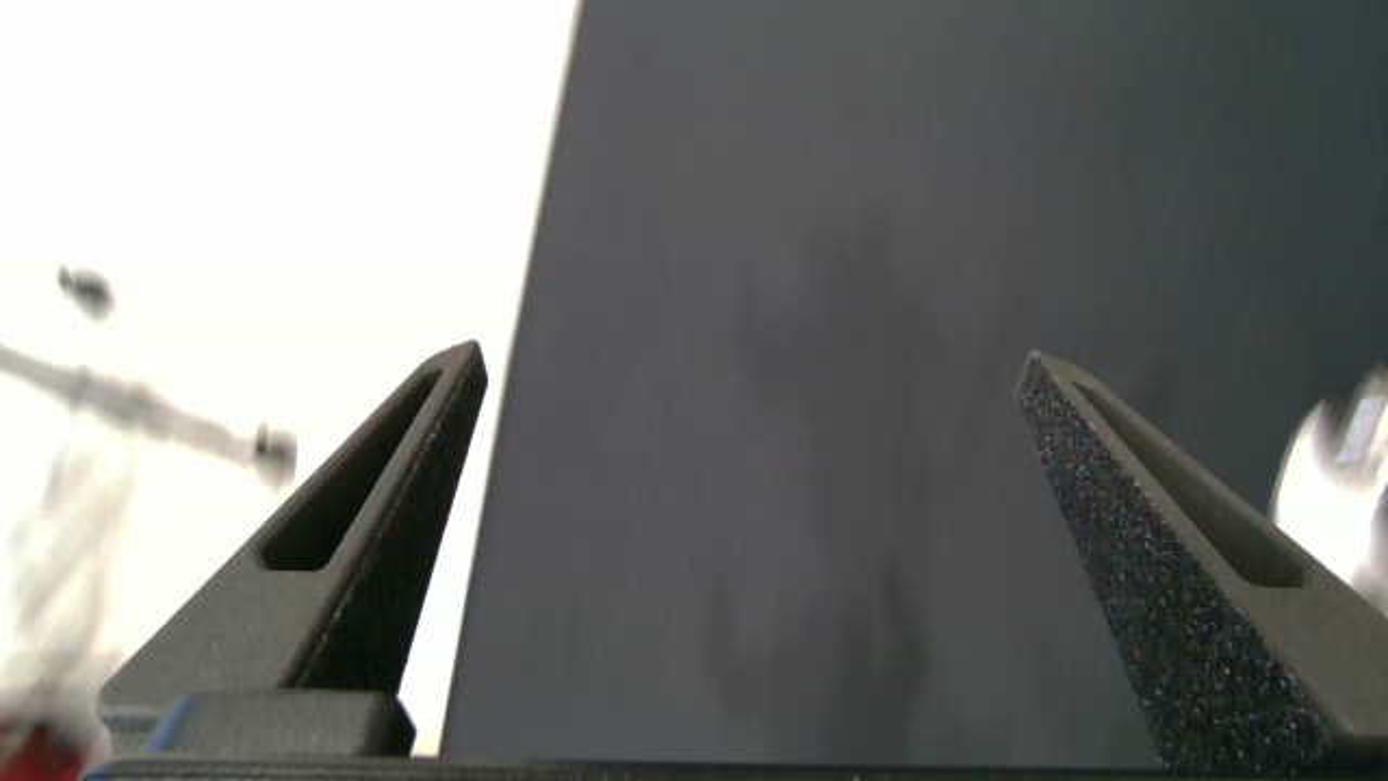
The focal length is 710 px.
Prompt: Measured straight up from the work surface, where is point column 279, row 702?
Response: 40.5 cm

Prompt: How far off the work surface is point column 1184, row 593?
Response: 37.4 cm

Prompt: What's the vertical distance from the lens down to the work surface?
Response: 47.0 cm

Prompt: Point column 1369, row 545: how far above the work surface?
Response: 1.7 cm

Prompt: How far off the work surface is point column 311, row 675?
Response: 40.2 cm

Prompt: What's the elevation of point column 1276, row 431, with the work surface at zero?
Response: 0.0 cm

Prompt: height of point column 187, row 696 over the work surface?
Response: 40.7 cm

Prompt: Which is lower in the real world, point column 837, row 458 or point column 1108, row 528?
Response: point column 837, row 458

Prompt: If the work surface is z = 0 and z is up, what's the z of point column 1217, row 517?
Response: 36.5 cm

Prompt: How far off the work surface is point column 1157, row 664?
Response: 36.6 cm

